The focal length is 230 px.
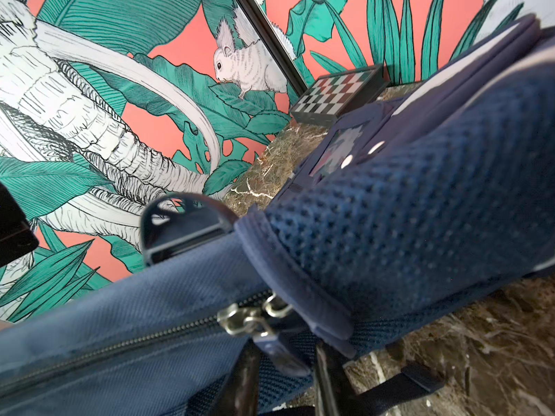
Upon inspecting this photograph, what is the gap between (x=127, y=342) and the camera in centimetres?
7.8

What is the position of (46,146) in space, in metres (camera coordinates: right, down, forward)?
(-0.521, -0.128, 0.543)

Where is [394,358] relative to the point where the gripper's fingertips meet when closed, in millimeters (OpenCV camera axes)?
(93, 62, 92)

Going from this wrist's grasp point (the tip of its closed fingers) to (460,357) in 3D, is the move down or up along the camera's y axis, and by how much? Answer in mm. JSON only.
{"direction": "down", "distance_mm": 47}

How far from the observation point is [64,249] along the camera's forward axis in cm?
61.1

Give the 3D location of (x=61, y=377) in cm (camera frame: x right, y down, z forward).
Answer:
(-7.2, 5.3, 7.8)

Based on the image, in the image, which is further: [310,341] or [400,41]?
[400,41]

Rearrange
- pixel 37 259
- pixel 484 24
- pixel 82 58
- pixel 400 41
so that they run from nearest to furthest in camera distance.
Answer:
pixel 484 24 → pixel 400 41 → pixel 82 58 → pixel 37 259

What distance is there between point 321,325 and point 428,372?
156mm

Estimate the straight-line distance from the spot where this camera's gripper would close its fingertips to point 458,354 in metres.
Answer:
0.152

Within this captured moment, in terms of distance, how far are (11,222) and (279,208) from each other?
17.7 centimetres

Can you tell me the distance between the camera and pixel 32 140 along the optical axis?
53.2 centimetres

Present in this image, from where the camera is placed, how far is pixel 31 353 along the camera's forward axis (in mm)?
76

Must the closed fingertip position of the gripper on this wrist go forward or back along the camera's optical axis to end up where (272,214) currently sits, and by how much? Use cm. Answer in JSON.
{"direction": "back", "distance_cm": 1.9}

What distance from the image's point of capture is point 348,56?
0.510 metres

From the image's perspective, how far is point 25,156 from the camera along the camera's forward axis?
53.5 cm

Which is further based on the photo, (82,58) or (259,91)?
(259,91)

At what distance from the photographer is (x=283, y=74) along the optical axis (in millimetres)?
709

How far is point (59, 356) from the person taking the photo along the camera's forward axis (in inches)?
3.02

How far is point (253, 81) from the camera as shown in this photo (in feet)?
2.234

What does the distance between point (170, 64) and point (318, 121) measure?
392 mm

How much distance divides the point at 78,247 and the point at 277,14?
29.52 inches

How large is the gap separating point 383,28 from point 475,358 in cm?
46.5

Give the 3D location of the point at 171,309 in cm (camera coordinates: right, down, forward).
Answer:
(-3.5, 3.2, 7.8)

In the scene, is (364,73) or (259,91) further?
(259,91)

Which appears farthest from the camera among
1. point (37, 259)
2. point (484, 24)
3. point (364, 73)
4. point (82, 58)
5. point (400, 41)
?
point (37, 259)

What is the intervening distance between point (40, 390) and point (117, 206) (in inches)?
25.84
